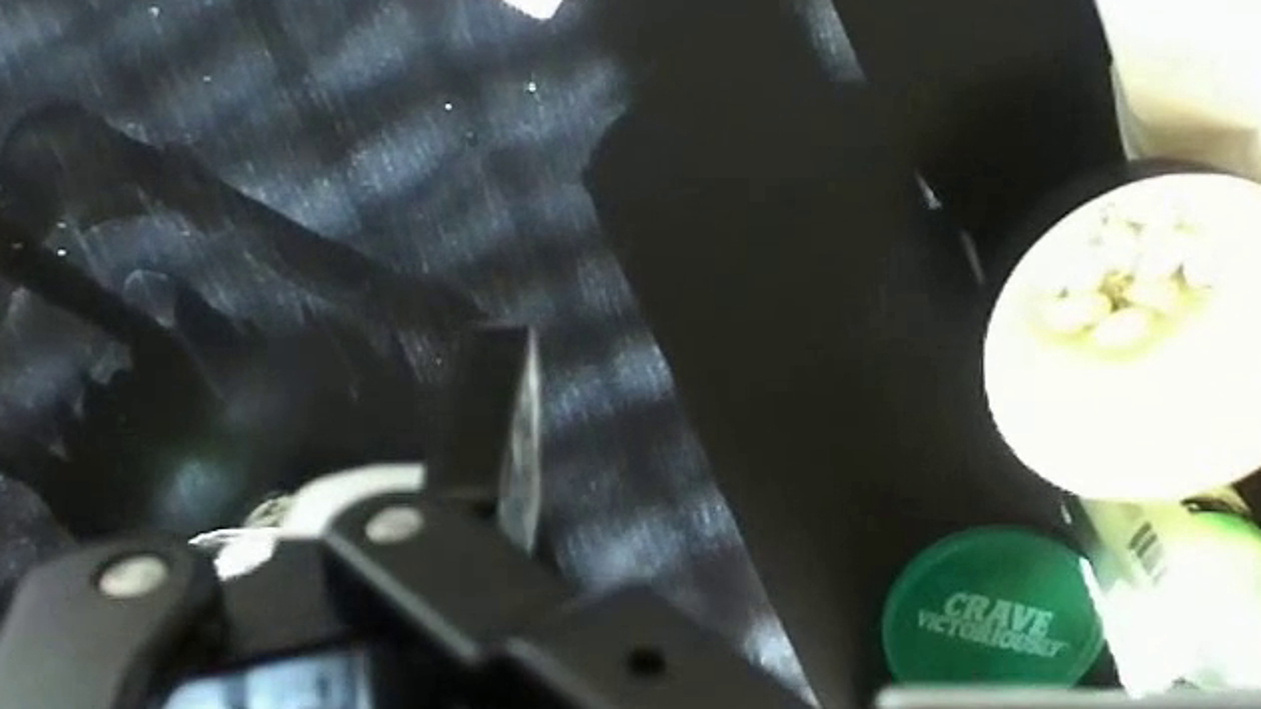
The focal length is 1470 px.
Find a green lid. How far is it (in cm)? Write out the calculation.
Location: (994, 616)
Edge pixels: (884, 603), (1096, 608)
Size in pixels = sqrt((1096 - 884)^2 + (608 - 603)^2) = 212 px
Physical size ≈ 8.2 cm
Distance = focal length * physical size / size in pixels = 1470 * 8.2 / 212 = 56.9 cm
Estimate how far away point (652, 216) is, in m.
0.503
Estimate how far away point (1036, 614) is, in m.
0.568
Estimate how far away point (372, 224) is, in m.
0.501
